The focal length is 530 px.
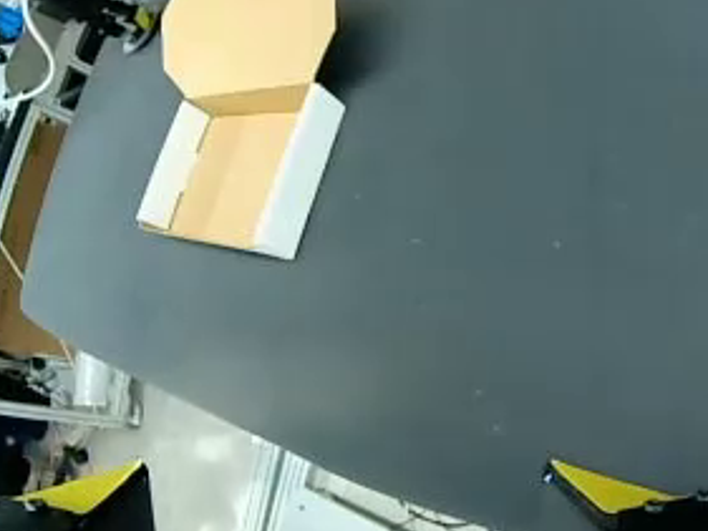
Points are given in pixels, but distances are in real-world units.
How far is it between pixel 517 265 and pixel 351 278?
124 millimetres

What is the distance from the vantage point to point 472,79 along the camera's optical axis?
0.368 metres

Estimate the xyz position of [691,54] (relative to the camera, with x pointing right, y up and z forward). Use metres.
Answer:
(0.217, 0.140, 0.273)

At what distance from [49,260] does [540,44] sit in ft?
2.441

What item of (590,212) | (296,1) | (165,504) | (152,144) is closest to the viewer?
(590,212)

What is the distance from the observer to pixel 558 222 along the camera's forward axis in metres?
0.304

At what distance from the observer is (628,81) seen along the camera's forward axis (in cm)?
29.7

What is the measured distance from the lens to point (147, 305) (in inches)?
20.89

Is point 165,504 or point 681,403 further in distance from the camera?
point 165,504

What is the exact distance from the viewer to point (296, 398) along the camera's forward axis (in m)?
0.383

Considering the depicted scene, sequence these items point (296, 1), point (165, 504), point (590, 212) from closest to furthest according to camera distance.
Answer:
1. point (590, 212)
2. point (296, 1)
3. point (165, 504)

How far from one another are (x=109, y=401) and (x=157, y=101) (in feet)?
4.429

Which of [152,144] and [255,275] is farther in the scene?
[152,144]

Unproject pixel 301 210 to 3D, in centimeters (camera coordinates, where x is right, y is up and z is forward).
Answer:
(-4.2, 4.4, 41.5)

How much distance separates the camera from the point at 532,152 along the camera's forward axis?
326 millimetres

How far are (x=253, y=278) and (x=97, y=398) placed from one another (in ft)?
4.859

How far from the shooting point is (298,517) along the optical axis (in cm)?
114.1

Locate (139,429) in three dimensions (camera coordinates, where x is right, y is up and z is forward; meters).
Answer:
(-0.753, -0.569, 1.697)

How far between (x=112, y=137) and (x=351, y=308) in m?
0.535

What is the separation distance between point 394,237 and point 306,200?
87 mm

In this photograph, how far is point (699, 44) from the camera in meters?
0.271

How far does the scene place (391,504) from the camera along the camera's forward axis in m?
1.075
